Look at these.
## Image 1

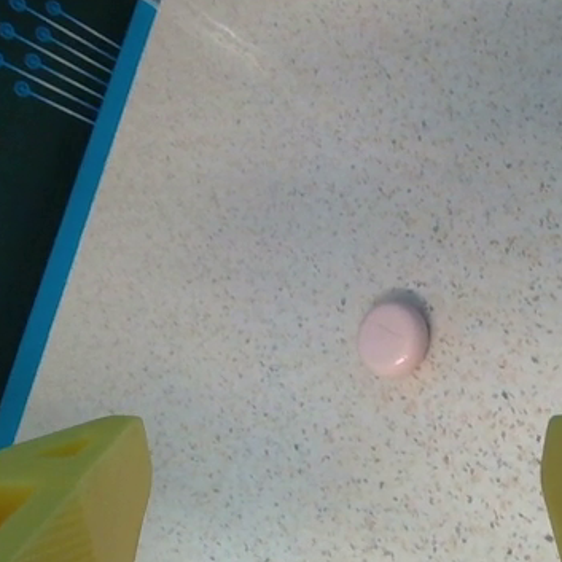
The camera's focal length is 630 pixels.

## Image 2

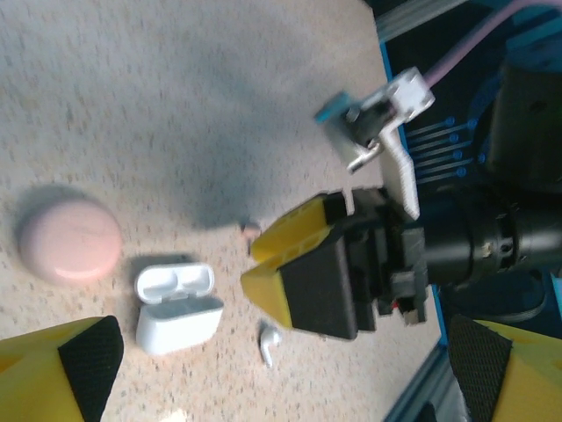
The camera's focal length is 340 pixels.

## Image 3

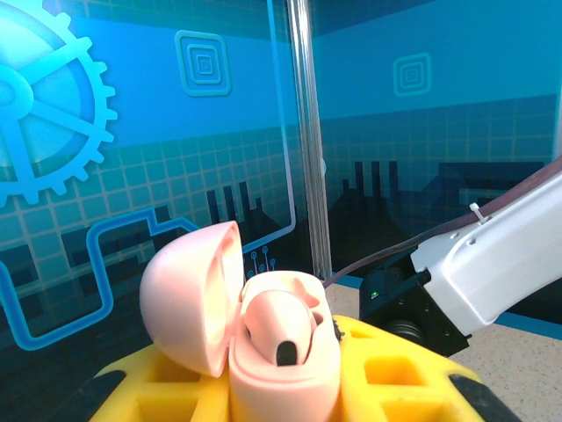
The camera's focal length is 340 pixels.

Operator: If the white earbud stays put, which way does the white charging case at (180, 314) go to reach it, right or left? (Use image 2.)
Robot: right
